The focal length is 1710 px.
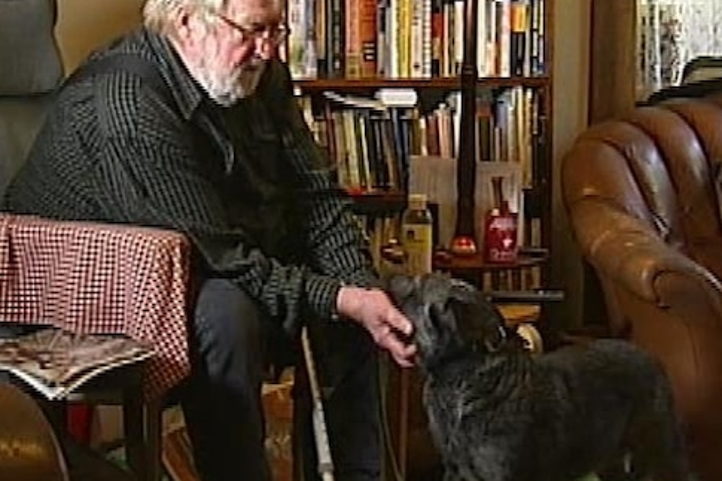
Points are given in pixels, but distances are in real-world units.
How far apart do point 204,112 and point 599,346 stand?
841 mm

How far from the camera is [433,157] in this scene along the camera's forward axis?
4.15 metres

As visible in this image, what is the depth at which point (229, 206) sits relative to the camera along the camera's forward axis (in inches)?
121

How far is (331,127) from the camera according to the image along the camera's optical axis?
4136 mm

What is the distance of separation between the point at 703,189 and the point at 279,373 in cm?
148

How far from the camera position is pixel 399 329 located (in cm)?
290

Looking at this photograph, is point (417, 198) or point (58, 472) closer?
point (58, 472)

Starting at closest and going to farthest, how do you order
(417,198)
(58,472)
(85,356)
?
(58,472) → (85,356) → (417,198)

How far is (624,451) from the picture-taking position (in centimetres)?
318

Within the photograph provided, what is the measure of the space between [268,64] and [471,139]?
845 mm

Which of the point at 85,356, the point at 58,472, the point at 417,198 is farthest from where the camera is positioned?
the point at 417,198

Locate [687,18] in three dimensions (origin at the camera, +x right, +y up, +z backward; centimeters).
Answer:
(90, 61, -469)

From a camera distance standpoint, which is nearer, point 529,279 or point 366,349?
point 366,349

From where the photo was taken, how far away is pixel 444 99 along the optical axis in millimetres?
4269

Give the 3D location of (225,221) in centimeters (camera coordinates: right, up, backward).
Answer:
(-23, 3, -298)

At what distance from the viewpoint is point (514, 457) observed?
293cm

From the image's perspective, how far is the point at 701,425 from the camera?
12.0 ft

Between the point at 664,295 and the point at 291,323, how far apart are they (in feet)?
3.39

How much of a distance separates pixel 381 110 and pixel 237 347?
144 centimetres

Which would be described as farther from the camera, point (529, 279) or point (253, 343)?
point (529, 279)

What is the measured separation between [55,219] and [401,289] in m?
0.62

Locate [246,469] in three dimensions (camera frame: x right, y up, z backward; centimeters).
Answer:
(-19, -38, -286)

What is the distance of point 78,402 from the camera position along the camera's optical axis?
8.92 ft
